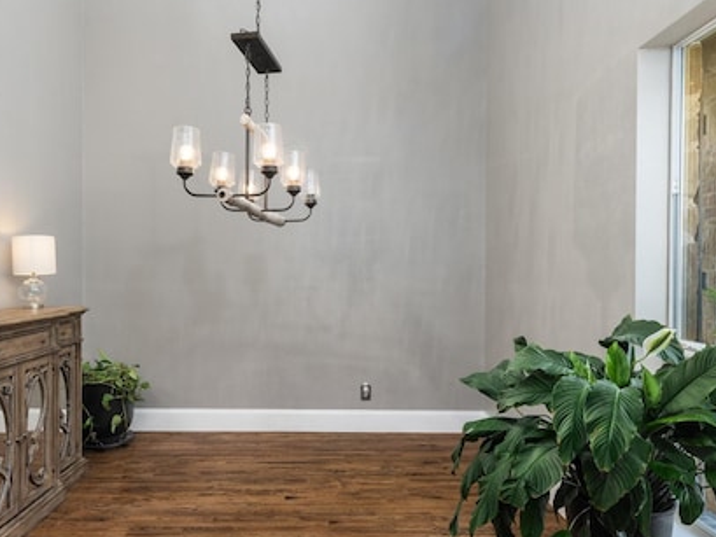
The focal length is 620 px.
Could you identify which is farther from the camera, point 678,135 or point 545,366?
point 678,135

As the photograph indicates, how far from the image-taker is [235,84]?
499 centimetres

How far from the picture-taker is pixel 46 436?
10.6ft

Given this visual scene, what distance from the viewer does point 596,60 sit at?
3086mm

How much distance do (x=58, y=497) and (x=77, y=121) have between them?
295cm

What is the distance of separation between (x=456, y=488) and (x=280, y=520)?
1.14m

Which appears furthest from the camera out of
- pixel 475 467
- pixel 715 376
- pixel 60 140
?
pixel 60 140

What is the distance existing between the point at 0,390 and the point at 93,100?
2.96m

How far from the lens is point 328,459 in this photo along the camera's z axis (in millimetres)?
4235

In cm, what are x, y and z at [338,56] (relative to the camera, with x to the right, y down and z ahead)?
(-17, -169, 508)

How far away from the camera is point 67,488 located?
3.44 metres

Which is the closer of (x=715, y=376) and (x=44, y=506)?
(x=715, y=376)

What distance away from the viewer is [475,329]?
5074 mm

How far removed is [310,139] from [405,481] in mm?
2748

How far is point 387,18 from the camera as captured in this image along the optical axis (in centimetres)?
510

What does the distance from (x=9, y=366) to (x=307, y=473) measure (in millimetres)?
1935

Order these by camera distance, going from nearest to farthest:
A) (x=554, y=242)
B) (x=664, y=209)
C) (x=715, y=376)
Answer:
(x=715, y=376) → (x=664, y=209) → (x=554, y=242)

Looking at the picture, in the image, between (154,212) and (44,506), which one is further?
(154,212)

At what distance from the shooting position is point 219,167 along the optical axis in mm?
3082

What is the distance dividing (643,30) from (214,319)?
352 cm

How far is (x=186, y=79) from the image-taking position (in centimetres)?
498

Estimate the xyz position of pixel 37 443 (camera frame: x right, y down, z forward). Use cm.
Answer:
(-170, 93, 313)

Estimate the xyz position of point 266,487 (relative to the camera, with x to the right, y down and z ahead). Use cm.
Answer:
(-55, 133, 365)
